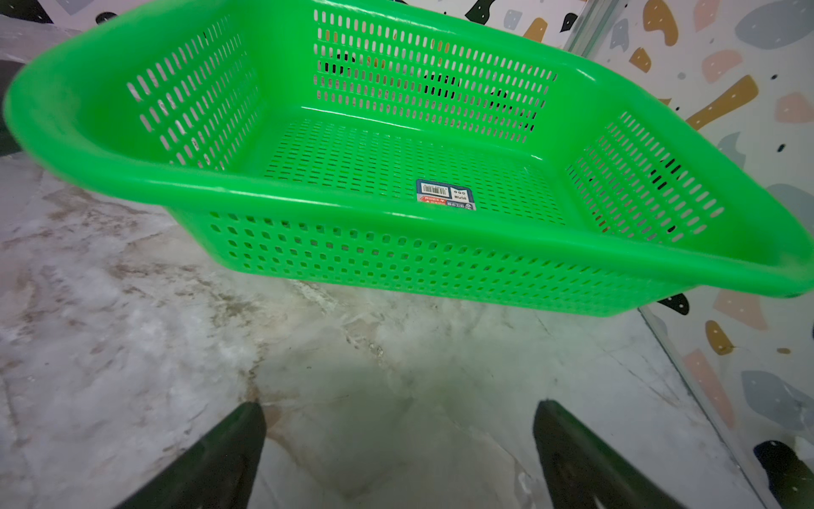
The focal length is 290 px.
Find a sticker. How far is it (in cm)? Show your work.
Pixel: (439, 193)
Edges: (416, 189), (473, 199)
Size in pixels = sqrt((473 - 416)^2 + (199 - 189)^2) = 58 px
Physical size ≈ 5.6 cm
Depth = focal length * physical size / size in pixels = 290 * 5.6 / 58 = 28.0 cm
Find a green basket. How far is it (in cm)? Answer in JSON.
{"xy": [278, 119], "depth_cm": 27.9}
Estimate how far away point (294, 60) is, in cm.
26.9
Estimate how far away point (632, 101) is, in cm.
25.0
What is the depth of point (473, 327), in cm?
19.1
